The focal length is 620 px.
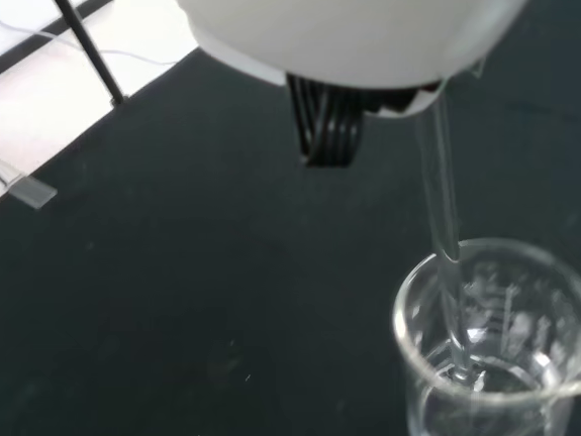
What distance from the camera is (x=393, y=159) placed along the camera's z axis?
16.64 inches

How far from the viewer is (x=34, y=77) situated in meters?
2.058

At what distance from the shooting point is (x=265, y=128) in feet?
1.551

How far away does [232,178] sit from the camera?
0.441 m

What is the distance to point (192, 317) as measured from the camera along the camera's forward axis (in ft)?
1.198

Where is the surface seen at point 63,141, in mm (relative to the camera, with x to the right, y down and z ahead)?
(-650, -219, 1782)

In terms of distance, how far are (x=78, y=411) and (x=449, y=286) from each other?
0.213m

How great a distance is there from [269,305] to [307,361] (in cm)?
4.5

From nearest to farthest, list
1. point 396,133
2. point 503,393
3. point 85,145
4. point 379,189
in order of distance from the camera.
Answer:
point 503,393, point 379,189, point 396,133, point 85,145

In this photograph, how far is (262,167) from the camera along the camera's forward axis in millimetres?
443

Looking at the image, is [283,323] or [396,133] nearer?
[283,323]

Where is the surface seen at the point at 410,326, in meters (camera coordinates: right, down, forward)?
(0.046, 0.041, 0.234)

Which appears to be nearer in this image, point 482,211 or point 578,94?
point 482,211

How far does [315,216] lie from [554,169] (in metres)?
0.153

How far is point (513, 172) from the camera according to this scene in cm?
39.4

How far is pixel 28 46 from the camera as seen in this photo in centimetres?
215.8

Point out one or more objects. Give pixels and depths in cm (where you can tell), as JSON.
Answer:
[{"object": "rod", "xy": [442, 237], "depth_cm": 36.9}, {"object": "beaker", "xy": [498, 359]}]

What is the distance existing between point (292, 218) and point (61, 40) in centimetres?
206.7
